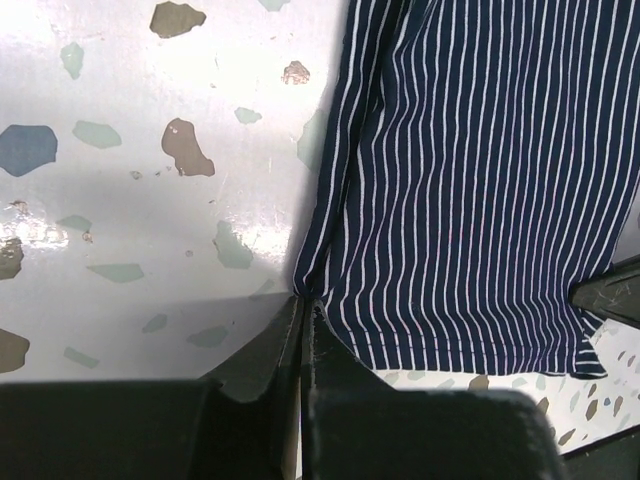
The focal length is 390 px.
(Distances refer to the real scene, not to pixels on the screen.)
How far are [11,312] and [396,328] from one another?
13.5cm

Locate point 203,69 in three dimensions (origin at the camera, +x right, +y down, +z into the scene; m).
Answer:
(-0.037, -0.052, 0.116)

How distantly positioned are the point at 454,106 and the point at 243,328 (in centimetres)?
12.1

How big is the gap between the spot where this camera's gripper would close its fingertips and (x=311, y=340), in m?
0.049

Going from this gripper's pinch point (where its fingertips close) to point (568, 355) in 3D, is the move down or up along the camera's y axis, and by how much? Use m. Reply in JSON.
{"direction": "down", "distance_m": 0.041}

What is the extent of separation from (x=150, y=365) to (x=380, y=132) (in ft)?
0.381

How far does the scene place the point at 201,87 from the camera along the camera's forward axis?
0.117 m

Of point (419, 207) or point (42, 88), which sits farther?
point (419, 207)

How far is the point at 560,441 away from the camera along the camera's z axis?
0.289 m

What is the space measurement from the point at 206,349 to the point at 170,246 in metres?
0.041

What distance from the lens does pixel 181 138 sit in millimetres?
118

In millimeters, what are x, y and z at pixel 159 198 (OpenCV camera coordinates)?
(-52, -14, 120)

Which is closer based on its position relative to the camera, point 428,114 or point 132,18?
point 132,18

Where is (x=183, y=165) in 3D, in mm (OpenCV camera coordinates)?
(-44, -24, 120)

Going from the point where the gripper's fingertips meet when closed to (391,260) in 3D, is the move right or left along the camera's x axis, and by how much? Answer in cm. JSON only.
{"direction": "right", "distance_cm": 3.5}

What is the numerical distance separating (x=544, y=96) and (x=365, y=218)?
107 millimetres

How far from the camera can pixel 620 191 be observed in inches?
8.34

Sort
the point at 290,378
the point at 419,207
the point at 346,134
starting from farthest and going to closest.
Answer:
the point at 419,207
the point at 346,134
the point at 290,378

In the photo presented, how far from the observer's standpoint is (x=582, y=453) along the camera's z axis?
1.023 ft

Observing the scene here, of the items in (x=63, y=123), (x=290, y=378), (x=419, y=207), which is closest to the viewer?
(x=290, y=378)

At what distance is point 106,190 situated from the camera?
11.3 cm

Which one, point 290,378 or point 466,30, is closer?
point 290,378

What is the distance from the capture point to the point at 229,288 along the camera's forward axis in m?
0.138

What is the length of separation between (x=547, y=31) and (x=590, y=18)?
29 mm

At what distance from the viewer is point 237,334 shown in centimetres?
14.4

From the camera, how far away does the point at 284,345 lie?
0.316 ft

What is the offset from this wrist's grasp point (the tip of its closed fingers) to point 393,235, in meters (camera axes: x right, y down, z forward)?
(0.035, -0.028, 0.011)
